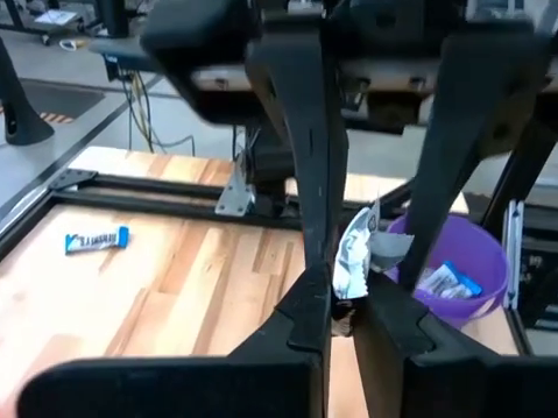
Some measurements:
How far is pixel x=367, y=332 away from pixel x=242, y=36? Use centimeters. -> 11.4 cm
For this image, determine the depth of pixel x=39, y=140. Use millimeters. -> 2436 mm
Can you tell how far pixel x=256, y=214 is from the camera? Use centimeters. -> 62.8 cm
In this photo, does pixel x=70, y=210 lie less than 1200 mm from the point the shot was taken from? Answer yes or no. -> yes
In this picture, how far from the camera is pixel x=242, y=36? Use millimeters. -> 141 mm
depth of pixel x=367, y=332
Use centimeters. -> 7.7 cm
